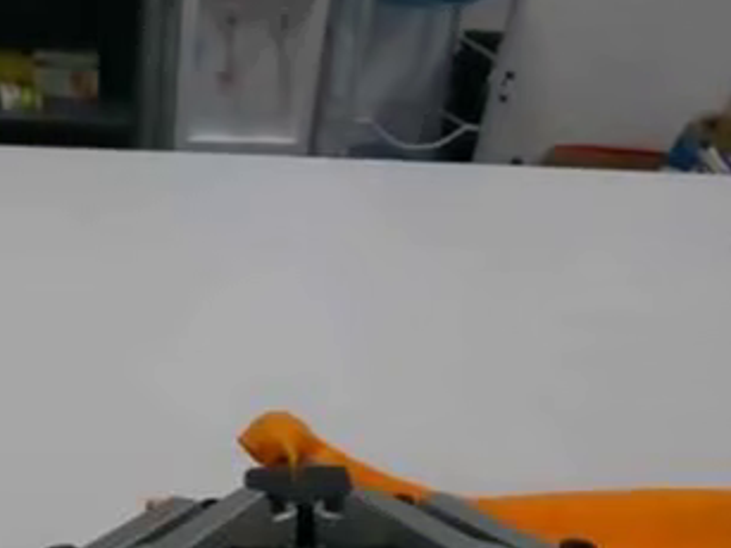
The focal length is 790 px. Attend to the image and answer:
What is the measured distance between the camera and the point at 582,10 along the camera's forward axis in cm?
214.3

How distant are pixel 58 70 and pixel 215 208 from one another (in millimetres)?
1326

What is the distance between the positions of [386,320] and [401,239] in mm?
107

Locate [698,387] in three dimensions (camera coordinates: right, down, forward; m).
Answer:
(0.175, 0.061, 0.446)

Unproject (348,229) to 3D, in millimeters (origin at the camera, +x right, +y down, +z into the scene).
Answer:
(-13, -30, 545)

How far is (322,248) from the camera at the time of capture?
51.3cm

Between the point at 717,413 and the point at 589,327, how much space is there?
0.273 feet

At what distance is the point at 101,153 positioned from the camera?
586 mm

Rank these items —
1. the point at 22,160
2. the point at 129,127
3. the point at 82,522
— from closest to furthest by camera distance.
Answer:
the point at 82,522
the point at 22,160
the point at 129,127

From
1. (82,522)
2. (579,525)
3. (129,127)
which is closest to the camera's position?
(82,522)

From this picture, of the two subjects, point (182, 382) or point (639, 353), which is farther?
point (639, 353)

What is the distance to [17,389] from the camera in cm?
33.7

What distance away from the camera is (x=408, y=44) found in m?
2.025

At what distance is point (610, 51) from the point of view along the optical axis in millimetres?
2226

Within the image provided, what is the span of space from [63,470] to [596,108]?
2198 millimetres

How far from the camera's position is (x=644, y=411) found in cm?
41.8

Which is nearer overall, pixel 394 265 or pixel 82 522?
pixel 82 522

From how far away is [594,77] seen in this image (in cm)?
224.5

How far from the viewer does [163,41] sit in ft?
5.372

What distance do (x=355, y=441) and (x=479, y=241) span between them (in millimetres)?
244

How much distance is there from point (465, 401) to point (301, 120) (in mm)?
1338

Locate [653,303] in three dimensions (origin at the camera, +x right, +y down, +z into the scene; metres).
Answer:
(0.179, 0.019, 0.526)

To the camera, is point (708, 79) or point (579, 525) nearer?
point (579, 525)
